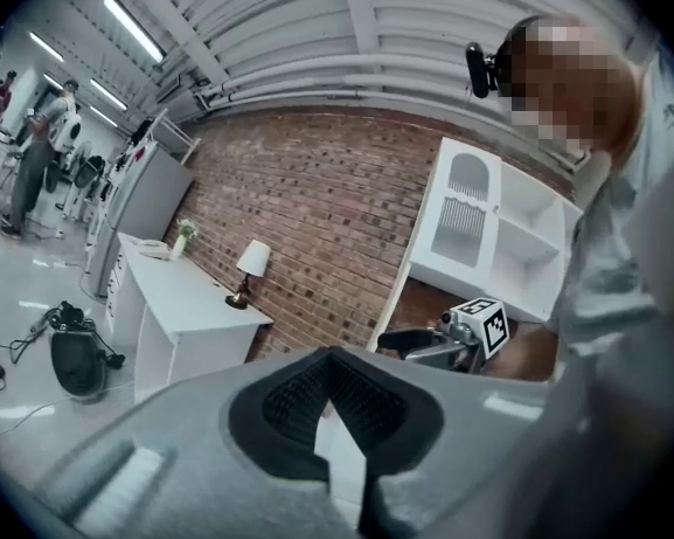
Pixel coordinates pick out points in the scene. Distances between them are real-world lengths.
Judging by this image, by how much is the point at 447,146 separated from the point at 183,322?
51.21 inches

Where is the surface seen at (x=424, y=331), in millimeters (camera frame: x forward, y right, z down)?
(285, 153, 109)

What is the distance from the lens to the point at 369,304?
914mm

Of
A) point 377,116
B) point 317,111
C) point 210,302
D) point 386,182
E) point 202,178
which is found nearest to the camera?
point 210,302

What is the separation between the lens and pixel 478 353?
0.20 meters

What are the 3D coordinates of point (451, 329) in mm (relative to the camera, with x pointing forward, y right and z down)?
(250, 183, 97)

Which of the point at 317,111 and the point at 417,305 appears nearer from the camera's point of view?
the point at 417,305

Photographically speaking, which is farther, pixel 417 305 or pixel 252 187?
pixel 252 187

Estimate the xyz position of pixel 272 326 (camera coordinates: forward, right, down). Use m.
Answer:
(0.994, -0.381, 0.346)

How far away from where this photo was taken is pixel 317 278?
39.04 inches

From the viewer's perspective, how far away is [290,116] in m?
1.32

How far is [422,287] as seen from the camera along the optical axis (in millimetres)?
867

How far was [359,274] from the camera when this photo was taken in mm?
950

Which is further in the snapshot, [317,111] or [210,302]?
[317,111]

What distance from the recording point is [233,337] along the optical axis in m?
0.70

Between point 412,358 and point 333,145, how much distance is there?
1.40m

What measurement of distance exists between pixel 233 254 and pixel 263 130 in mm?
1275

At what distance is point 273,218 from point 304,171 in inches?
16.02

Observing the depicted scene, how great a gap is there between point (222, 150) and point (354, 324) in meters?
2.12

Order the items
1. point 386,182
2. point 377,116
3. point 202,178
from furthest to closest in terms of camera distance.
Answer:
point 202,178 > point 377,116 > point 386,182

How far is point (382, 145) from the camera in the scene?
3.485 feet

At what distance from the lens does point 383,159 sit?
1040 millimetres

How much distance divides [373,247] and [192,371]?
1030mm
